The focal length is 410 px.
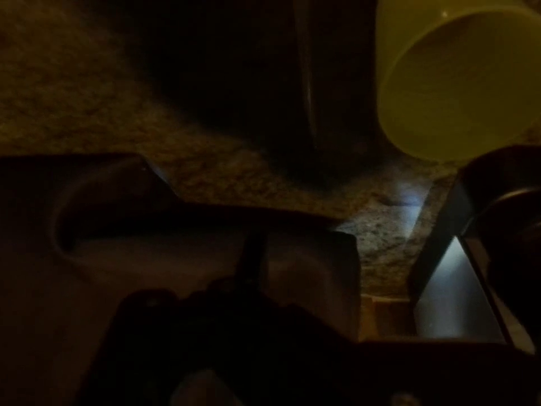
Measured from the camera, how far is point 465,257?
12.48 inches

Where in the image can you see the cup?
(471, 84)

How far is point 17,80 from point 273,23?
17.2 cm

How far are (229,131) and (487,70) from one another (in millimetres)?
174

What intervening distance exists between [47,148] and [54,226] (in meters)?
0.067

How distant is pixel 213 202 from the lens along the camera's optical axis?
1.198 ft

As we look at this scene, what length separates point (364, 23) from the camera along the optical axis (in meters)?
0.238

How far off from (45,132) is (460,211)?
321 mm

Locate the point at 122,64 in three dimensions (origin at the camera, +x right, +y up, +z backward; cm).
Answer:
(-9.2, 8.7, -26.7)

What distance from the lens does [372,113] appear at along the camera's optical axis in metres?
0.286

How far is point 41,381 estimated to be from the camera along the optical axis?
0.345 m

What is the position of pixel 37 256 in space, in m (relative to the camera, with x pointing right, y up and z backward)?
(-0.184, -0.042, -0.343)

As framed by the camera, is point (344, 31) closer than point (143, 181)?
Yes

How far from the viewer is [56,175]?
315mm

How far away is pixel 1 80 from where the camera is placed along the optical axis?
0.281 m

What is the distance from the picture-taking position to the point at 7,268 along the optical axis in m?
0.350

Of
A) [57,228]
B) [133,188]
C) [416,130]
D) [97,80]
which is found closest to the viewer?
[416,130]

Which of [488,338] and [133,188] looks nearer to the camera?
[488,338]
